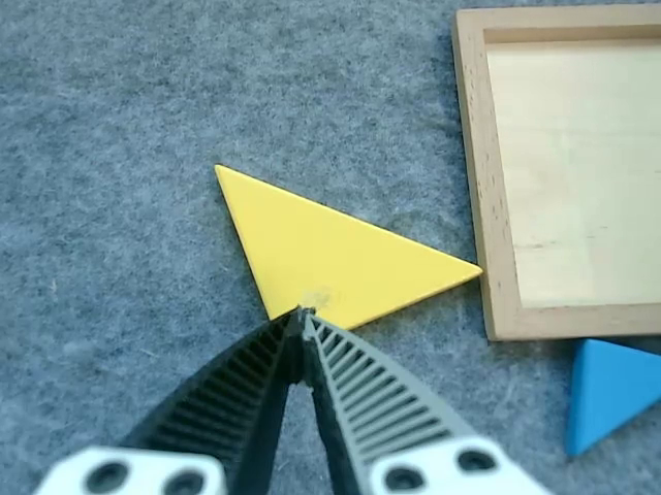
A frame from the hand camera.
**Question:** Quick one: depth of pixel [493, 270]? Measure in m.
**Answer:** ~0.146 m.

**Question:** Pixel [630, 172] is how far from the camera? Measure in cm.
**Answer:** ~16.0 cm.

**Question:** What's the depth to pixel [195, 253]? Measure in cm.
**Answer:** ~15.7 cm.

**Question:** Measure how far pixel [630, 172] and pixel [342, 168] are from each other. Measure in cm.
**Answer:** ~9.9 cm.

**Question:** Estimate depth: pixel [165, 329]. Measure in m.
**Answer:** ~0.150 m.

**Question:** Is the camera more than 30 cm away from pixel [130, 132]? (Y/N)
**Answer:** N.

